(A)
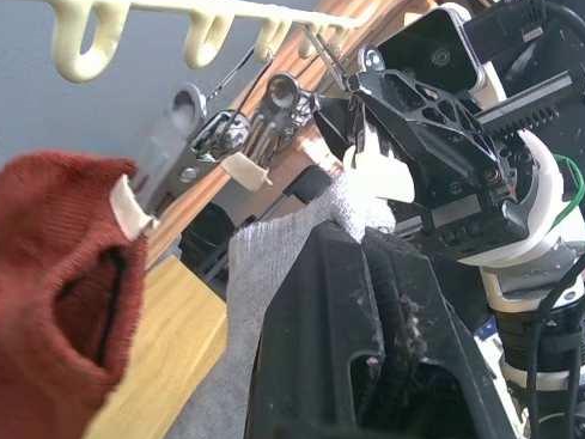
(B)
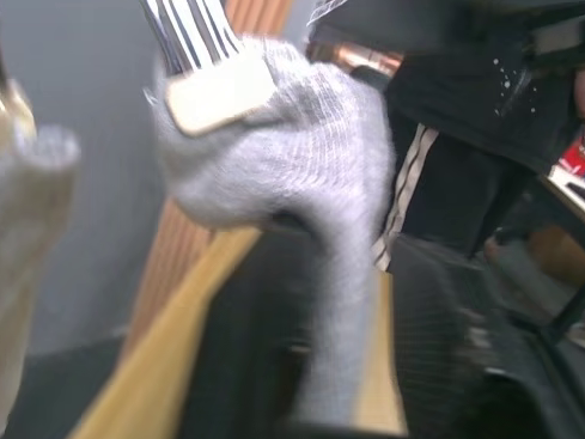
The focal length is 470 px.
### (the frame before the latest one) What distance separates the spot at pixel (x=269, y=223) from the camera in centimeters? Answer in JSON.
{"result_cm": 12.6}

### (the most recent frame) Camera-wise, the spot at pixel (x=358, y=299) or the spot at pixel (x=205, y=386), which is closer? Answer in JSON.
{"result": "spot at pixel (x=205, y=386)"}

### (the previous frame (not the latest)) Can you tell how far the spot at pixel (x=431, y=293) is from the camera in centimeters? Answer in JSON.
{"result_cm": 7.1}

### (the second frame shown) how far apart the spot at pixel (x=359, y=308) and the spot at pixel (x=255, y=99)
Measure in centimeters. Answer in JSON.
{"result_cm": 5.1}

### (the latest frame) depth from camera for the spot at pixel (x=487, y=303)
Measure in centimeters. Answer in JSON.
{"result_cm": 7.5}

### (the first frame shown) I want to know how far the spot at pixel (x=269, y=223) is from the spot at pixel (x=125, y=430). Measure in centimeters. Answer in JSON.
{"result_cm": 32.9}

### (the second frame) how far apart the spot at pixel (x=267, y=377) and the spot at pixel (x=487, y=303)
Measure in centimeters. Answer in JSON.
{"result_cm": 3.7}

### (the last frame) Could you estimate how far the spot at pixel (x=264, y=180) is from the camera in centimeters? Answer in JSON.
{"result_cm": 10.0}

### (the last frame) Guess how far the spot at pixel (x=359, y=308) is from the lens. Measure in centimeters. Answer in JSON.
{"result_cm": 9.4}

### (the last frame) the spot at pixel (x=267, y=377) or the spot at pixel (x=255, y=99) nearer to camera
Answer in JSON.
{"result": "spot at pixel (x=267, y=377)"}

